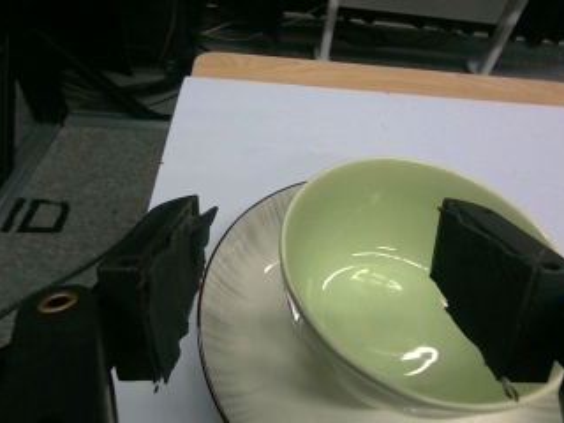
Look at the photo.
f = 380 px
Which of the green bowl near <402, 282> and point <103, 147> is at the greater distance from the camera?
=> point <103, 147>
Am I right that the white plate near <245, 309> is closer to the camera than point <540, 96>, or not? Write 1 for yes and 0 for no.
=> 1
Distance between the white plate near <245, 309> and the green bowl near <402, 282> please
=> approximately 9.2 cm
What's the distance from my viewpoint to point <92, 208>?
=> approximately 103.8 cm
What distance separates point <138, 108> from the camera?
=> approximately 127.5 cm
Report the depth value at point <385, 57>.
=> approximately 178.6 cm
